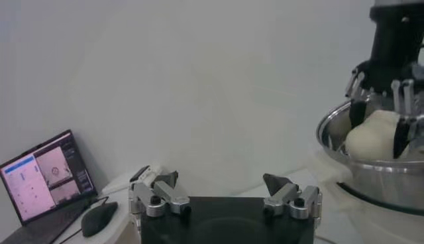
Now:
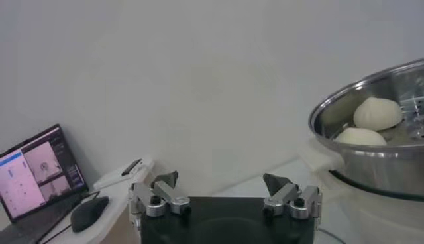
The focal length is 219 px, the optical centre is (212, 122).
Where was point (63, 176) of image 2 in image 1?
[73, 181]
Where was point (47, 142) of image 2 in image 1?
[58, 147]
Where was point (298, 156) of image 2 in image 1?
[305, 165]
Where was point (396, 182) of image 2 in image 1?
[405, 196]
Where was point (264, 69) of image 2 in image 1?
[272, 79]
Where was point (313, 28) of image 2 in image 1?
[321, 40]
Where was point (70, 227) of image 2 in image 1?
[80, 231]
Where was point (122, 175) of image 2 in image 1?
[131, 181]
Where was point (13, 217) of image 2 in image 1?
[24, 220]
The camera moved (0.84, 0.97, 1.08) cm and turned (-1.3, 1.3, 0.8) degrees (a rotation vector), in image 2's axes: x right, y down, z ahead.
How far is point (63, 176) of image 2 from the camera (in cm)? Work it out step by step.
In image 1: (73, 181)
Lens distortion: small
Corrected for the turn = (73, 181) rotated by (1.3, -1.3, -0.8) degrees = (68, 179)
Parallax in x = 68 − 63 = 5 px, too small to triangulate
Depth ≈ 75.6 cm
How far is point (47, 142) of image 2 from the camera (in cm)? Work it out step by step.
In image 1: (58, 147)
Lens distortion: small
Corrected for the turn = (58, 147) rotated by (1.3, -1.3, -0.8) degrees = (51, 145)
Parallax in x = 51 − 47 = 4 px, too small to triangulate
Depth ≈ 74.8 cm
